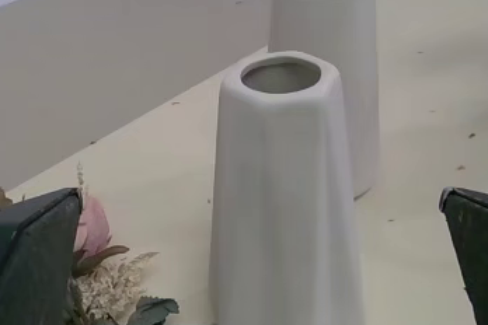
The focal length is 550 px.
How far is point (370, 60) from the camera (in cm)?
32.6
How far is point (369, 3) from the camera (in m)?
0.306
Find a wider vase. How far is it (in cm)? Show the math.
Pixel: (286, 293)
Opposite edges: (213, 225), (353, 212)
Apparent span = √((353 - 213)² + (225 - 212)²) = 141 px
Real span ≈ 5.9 cm
Distance = focal length · real span / apparent span = 550 · 5.9 / 141 = 23.0 cm
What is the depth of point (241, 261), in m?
0.227
